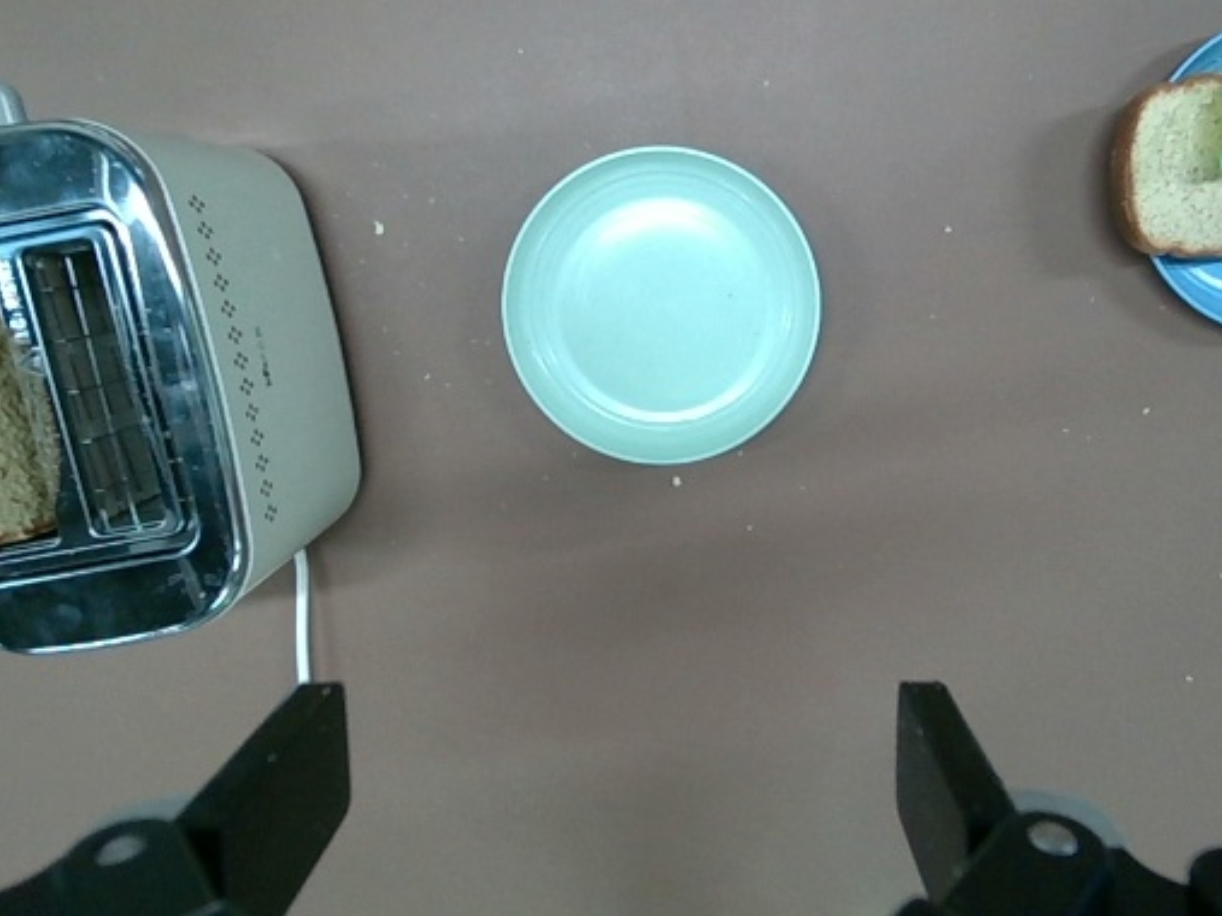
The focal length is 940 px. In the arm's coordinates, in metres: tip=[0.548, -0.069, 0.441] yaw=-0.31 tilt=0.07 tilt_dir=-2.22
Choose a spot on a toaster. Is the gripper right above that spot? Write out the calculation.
Toaster: pixel (150, 271)
Going straight down, the gripper lands at: (685, 338)
Error right in the picture ≈ -0.239 m
Error up in the picture ≈ 0.062 m
Picture right, in the arm's axes = (cos(yaw), sin(yaw)) = (cos(-0.31), sin(-0.31)) = (0.952, -0.305)
Picture up, in the arm's axes = (-sin(yaw), cos(yaw)) = (0.305, 0.952)
Move = error right * picture right + error up * picture up = -0.239 * (0.952, -0.305) + 0.062 * (0.305, 0.952) = (-0.209, 0.132) m
Goal = tip + move = (0.548, -0.069) + (-0.209, 0.132) = (0.339, 0.063) m
Length of the move = sqrt((-0.209)^2 + 0.132^2) = 0.247 m
Lined up (within 0.02 m)? 0.247 >= 0.02, so no
